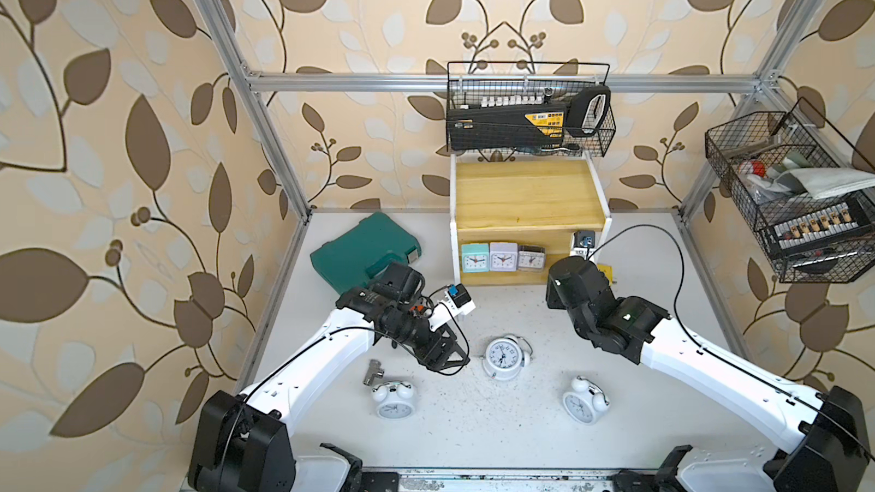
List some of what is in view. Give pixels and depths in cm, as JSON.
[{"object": "small metal bracket", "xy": [374, 377], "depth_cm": 89.5}, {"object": "drill bit set box", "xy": [846, 221], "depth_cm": 65.9}, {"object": "white folded paper", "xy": [817, 183], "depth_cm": 64.8}]
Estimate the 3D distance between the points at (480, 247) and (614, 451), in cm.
49.1
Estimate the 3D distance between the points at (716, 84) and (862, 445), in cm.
79.1
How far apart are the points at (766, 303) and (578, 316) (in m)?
0.636
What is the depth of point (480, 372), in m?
0.913
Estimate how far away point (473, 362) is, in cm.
92.7
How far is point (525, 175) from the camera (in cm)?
83.4
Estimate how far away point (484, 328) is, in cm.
97.6
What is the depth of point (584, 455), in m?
0.806
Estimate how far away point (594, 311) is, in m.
0.577
